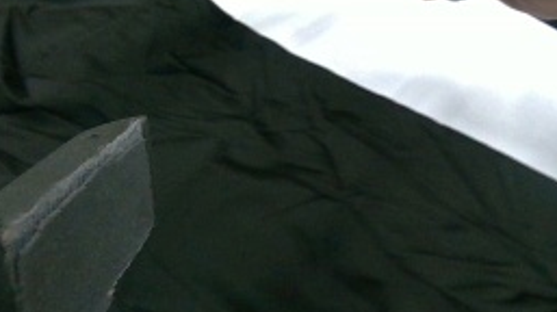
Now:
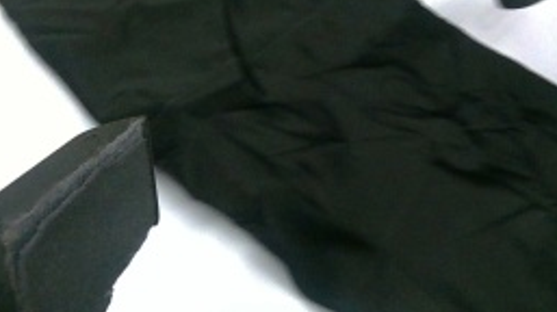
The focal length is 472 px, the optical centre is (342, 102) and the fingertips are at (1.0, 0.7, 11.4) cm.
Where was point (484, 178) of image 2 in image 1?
[274, 174]
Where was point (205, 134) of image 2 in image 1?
out of view
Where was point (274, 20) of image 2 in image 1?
[62, 32]
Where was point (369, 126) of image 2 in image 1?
[153, 129]
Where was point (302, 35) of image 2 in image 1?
[90, 45]
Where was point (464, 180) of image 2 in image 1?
[251, 177]
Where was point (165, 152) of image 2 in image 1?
out of view
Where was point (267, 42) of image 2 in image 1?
[50, 52]
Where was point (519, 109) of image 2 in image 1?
[322, 110]
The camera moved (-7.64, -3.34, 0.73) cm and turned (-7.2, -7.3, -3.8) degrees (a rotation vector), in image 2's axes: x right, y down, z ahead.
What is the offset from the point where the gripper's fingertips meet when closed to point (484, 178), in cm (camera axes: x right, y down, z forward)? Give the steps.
Match in image 1: (274, 174)
Lens distortion: small
Corrected for the turn = (274, 174) rotated by (7.2, 7.3, 3.8) degrees = (332, 111)
Parallax in x = 332 - 484 = -152 px
Pixels from centre = 332 - 342 = -10 px
Depth = (focal length × move right - pixels from centre × move ahead) / parallax = (472 × (-7.64) - (-10) × 0.73) / (-152) = (-3606.08 - (-7.3)) / (-152) = -3598.78 / (-152) = 23.7 cm
Right of the camera = (x - centre x) × depth / focal length = (484 - 342) × 23.7 / 472 = 7.1 cm
Down from the camera = (y - centre y) × depth / focal length = (178 - 102) × 23.7 / 472 = 3.8 cm
Offset = (right, down, depth) - fingertips = (7.1, 3.8, 23.7) - (1.0, 0.7, 11.4) = (6.1, 3.1, 12.3) cm
Between the fingers? no
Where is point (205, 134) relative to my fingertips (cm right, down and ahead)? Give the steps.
Match in image 1: out of view, so can't triangulate
Estimated depth ≈ 19.8 cm
Right of the camera = (x - centre x) × depth / focal length = (205 - 342) × 19.8 / 472 = -5.7 cm
Down from the camera = (y - centre y) × depth / focal length = (134 - 102) × 19.8 / 472 = 1.3 cm
Offset = (right, down, depth) - fingertips = (-5.7, 1.3, 19.8) - (1.0, 0.7, 11.4) = (-6.7, 0.6, 8.4) cm
Between the fingers? no
